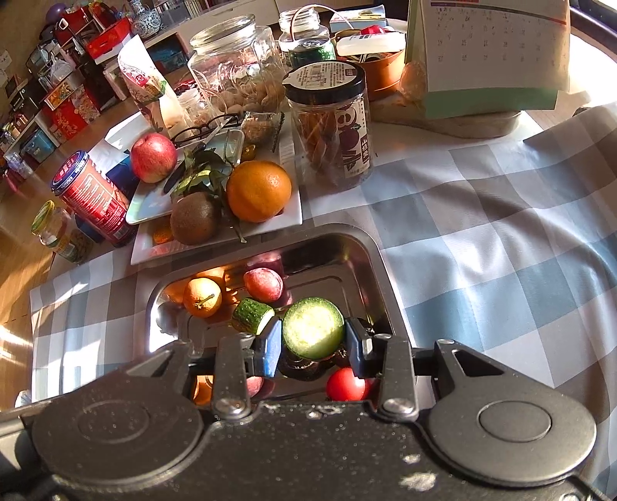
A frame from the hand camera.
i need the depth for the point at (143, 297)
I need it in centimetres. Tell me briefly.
Close to 32.3 cm.
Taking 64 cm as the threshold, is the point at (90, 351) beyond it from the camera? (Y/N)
N
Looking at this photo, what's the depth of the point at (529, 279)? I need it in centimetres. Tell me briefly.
Looks like 23.5 cm.
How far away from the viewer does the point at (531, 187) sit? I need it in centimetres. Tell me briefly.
It's about 28.4 cm away.
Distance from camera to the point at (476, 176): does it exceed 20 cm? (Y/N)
Y
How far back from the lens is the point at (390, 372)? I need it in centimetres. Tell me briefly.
I'd say 7.0 cm.
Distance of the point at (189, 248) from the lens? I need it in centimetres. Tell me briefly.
I'd say 31.9 cm.
